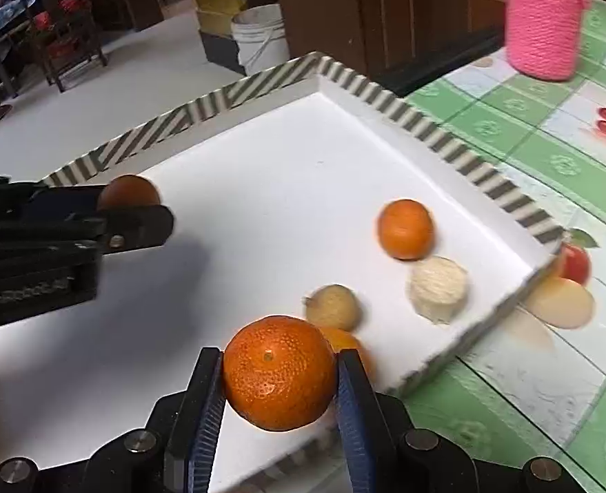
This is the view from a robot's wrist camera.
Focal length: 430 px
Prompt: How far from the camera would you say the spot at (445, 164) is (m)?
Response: Close to 0.239 m.

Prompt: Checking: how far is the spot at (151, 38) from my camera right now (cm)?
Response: 287.7 cm.

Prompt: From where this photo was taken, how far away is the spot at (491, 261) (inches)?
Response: That's 8.5 in.

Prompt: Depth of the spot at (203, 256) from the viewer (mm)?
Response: About 237 mm from the camera.

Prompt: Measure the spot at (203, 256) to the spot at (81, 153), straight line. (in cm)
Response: approx 197.6 cm

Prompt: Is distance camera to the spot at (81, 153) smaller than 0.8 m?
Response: no

